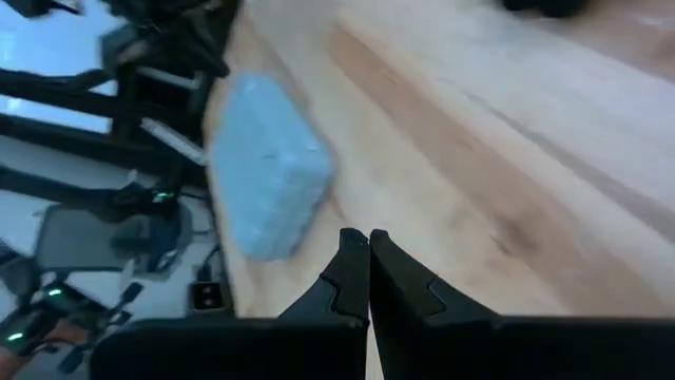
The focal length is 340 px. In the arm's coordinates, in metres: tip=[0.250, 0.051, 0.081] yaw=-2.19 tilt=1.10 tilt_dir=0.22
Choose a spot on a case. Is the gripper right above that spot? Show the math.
Case: pixel (270, 181)
Going straight down, the gripper lands at: (524, 262)
Error right in the picture ~ -0.164 m
Error up in the picture ~ 0.071 m
Picture right, in the arm's axes = (cos(yaw), sin(yaw)) = (cos(-2.19), sin(-2.19)) = (-0.580, -0.814)
Picture up, in the arm's axes = (-sin(yaw), cos(yaw)) = (0.814, -0.580)
Move = error right * picture right + error up * picture up = -0.164 * (-0.580, -0.814) + 0.071 * (0.814, -0.580) = (0.153, 0.092) m
Goal = tip + move = (0.250, 0.051) + (0.153, 0.092) = (0.403, 0.143) m
Distance to move = sqrt(0.153**2 + 0.092**2) = 0.179 m
Lined up (within 0.02 m)? 0.179 >= 0.02, so no
